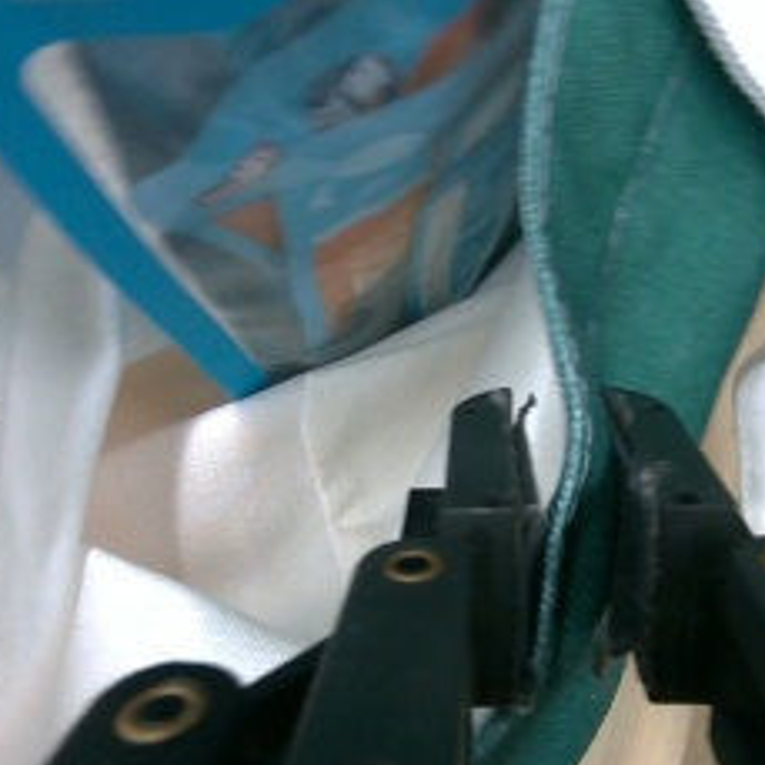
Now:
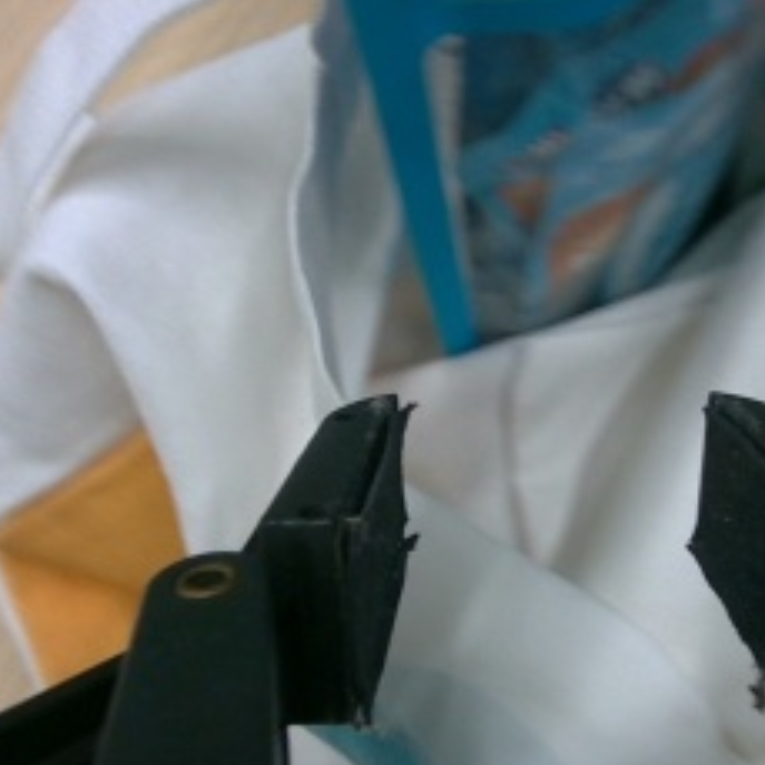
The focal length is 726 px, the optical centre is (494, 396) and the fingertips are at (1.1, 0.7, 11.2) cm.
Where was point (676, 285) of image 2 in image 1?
[491, 291]
